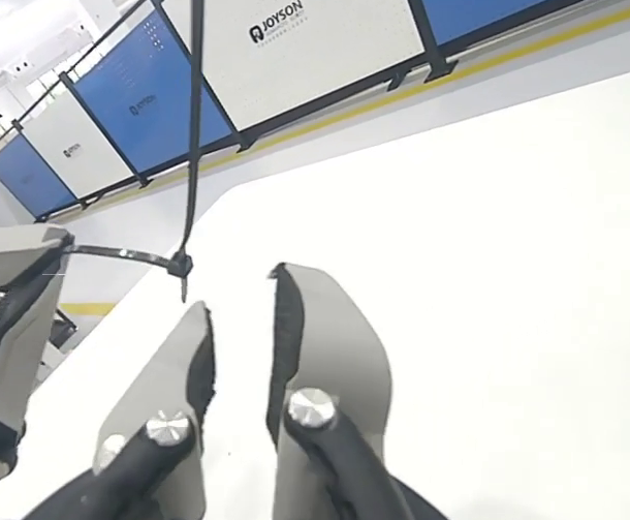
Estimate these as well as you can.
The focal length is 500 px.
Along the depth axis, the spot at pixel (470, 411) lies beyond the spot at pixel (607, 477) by 4.7 centimeters.
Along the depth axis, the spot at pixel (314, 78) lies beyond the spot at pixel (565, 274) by 243.2 centimeters.
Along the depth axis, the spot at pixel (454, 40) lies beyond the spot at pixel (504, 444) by 210.4 centimeters.
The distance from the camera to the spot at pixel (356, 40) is 248.6 centimeters.
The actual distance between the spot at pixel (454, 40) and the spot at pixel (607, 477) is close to 242.6 centimeters.
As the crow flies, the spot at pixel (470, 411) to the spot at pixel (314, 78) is 269.5 centimeters.
